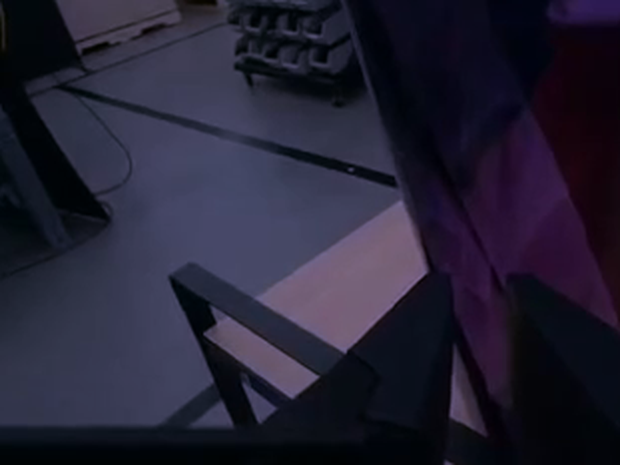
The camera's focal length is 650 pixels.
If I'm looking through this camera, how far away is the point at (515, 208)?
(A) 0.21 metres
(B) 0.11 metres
B
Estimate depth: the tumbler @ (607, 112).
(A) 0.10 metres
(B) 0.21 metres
A
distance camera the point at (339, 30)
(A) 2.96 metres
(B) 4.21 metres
A
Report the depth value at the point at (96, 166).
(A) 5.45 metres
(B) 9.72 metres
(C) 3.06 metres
C
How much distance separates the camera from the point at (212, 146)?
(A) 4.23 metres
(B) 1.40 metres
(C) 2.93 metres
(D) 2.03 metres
C
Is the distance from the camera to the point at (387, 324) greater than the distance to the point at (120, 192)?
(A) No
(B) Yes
A
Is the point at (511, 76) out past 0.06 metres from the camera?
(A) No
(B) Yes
B
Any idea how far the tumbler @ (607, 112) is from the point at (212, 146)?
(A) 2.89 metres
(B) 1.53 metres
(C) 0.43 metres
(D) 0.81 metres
A
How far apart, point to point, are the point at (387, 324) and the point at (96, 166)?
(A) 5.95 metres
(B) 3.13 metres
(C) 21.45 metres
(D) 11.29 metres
B
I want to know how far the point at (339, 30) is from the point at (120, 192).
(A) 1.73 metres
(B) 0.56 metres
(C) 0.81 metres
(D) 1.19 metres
D
